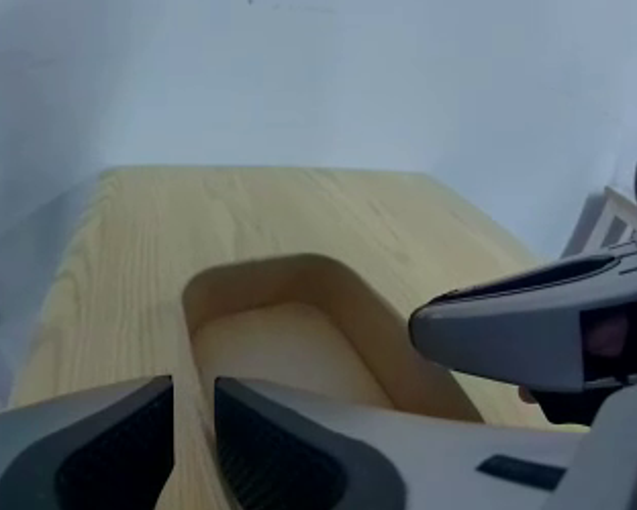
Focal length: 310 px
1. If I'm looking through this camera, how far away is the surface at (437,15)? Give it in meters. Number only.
0.450
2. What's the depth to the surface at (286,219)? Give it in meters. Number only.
0.363
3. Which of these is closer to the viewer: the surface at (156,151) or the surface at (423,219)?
surface at (156,151)
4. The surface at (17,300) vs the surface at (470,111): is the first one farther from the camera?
Nope.
